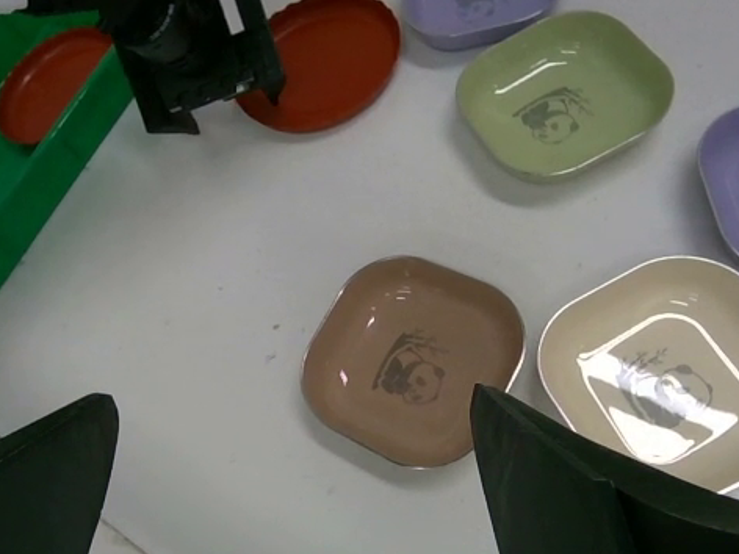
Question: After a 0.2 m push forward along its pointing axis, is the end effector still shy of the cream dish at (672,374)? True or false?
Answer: False.

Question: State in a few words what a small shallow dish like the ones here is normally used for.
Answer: Holding or serving food

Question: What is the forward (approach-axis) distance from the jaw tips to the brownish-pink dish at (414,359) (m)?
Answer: 0.196 m.

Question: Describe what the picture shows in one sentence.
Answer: Several shallow dishes in different colors, some printed with a panda, lie on a white surface near a green container, with dark gripper parts at the edges of the view.

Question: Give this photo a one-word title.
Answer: Dishes

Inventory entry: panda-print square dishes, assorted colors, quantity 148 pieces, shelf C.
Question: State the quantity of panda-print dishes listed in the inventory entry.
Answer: The inventory entry lists 148 pieces.

